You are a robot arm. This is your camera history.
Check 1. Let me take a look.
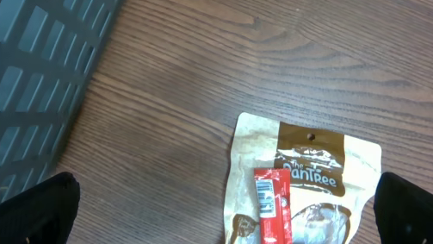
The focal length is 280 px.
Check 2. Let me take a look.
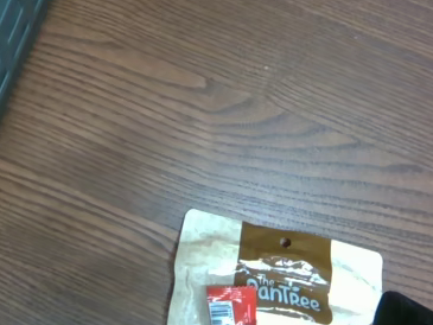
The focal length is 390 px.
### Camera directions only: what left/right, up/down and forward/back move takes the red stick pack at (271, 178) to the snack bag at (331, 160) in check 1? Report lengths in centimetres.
6.2 cm right, 1.2 cm up and 1.7 cm forward

